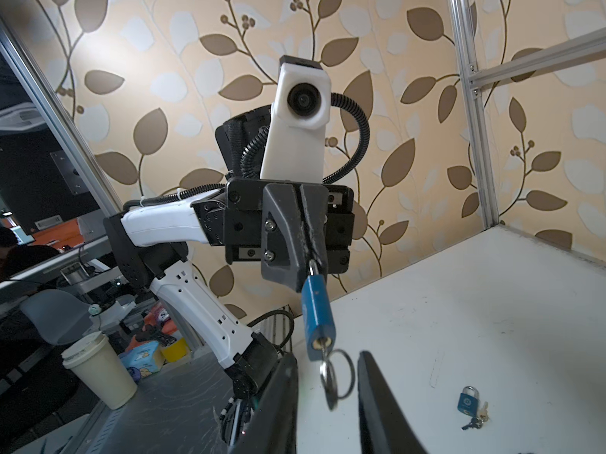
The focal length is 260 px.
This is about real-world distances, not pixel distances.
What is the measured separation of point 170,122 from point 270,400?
747 millimetres

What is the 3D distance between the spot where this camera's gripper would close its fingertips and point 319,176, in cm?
13.8

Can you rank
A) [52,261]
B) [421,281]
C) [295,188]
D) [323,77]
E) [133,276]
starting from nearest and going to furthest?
[323,77] → [295,188] → [133,276] → [421,281] → [52,261]

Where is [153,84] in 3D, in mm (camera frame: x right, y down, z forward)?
(-358, -327, 652)

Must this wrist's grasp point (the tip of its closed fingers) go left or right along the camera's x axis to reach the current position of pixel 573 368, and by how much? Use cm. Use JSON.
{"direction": "right", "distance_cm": 41.2}

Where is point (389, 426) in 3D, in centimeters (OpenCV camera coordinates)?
(2.0, 4.3, 5.7)

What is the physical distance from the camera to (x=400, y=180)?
76.0 centimetres

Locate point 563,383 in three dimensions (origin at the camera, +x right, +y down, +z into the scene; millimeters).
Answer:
(395, 222, 352)

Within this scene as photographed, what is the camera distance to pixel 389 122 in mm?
711

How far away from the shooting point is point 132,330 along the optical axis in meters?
1.208

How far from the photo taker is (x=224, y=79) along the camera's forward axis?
2.155 feet

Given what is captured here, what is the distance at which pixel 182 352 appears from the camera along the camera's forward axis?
832mm

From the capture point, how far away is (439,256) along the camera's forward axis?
737 mm

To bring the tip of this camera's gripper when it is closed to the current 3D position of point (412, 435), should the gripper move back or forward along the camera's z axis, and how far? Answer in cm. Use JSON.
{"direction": "back", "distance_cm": 4.0}

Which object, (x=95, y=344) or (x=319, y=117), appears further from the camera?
(x=95, y=344)

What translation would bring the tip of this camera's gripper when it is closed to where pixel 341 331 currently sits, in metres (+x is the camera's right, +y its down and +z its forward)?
(0.093, 0.199, 0.549)

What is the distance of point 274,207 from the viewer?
16.7 cm

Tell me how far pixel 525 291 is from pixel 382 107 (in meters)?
0.553

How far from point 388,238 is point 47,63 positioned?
953 mm

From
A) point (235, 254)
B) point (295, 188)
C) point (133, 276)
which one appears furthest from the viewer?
point (133, 276)

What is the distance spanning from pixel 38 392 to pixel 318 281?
1838 millimetres

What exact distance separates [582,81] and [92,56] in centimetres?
104.8

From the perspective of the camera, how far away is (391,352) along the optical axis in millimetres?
528

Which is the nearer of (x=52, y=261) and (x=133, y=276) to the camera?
(x=133, y=276)

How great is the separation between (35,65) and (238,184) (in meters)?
0.772

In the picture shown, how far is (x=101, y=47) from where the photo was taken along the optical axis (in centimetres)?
62.8

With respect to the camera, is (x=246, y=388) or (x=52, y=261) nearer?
(x=246, y=388)
